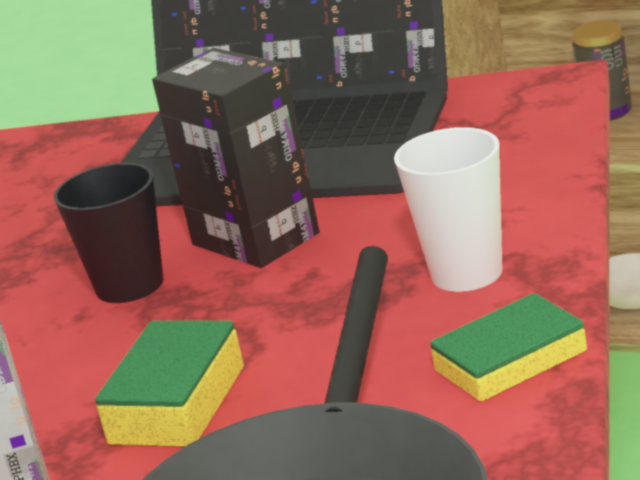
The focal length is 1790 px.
the point at (61, 395) observed depth (m) = 1.37
estimated depth of the cup at (455, 204) (m) = 1.35
camera range to the point at (254, 299) (m) = 1.45
the sponge at (170, 383) observed depth (m) = 1.28
the box at (237, 155) depth value (m) = 1.45
shallower of the point at (403, 104) and the point at (541, 330) = point at (541, 330)
measured depth of the point at (423, 62) (m) = 1.73
